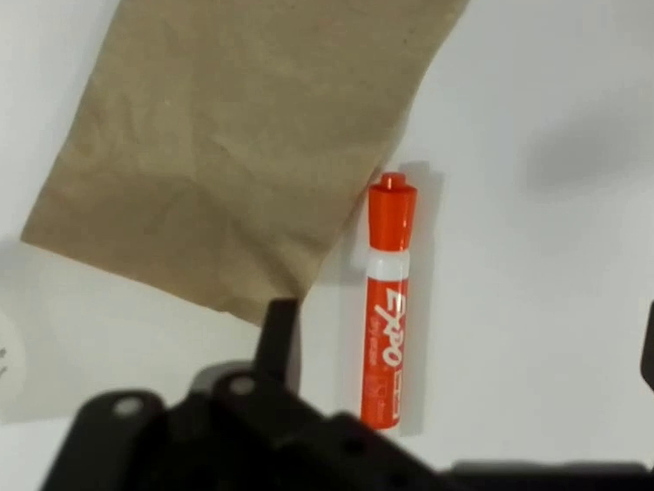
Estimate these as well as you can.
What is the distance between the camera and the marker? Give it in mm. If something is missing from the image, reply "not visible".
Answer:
246 mm
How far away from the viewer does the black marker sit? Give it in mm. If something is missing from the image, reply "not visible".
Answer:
not visible
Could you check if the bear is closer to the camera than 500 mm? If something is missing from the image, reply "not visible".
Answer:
not visible
